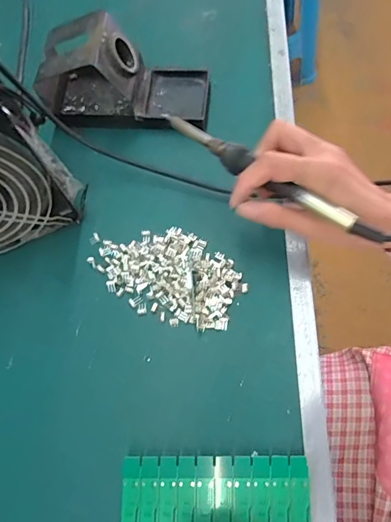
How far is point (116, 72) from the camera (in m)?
0.342
